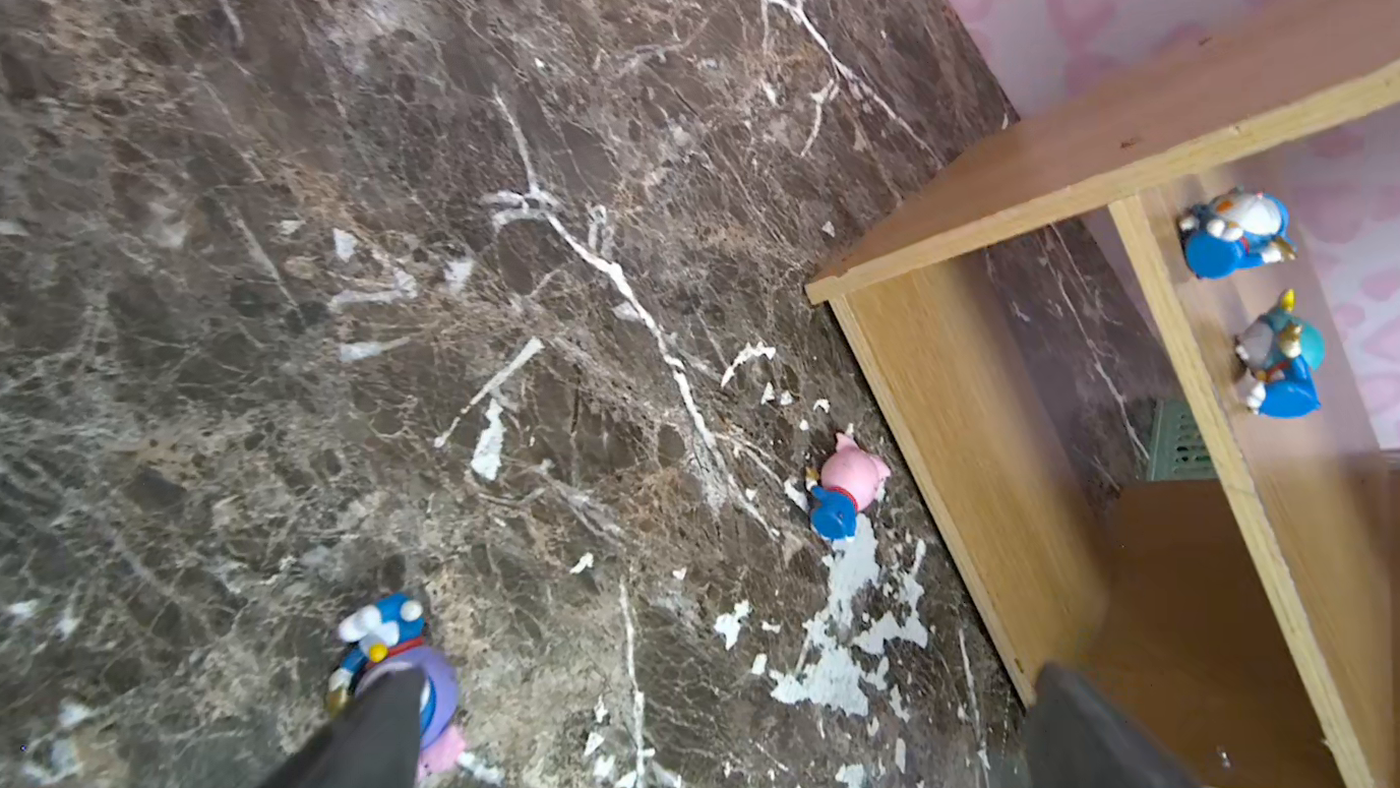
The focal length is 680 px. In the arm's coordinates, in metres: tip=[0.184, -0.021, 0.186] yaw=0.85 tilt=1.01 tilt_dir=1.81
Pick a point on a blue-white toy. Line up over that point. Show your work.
Blue-white toy: at (384, 639)
Going straight down, the gripper lands at: (382, 619)
Offset right in the picture ≈ 0.002 m
Offset up in the picture ≈ -0.005 m
Picture right, in the arm's axes = (cos(yaw), sin(yaw)) = (cos(0.85), sin(0.85)) = (0.660, 0.751)
Picture up, in the arm's axes = (-sin(yaw), cos(yaw)) = (-0.751, 0.660)
Move = offset right * picture right + offset up * picture up = 0.002 * (0.660, 0.751) + (-0.005) * (-0.751, 0.660) = (0.005, -0.002) m
Goal = tip + move = (0.184, -0.021) + (0.005, -0.002) = (0.189, -0.023) m
Length of the move = sqrt(0.005^2 + (-0.002)^2) = 0.005 m
Already lined up (within 0.02 m)? 0.005 < 0.02, so yes
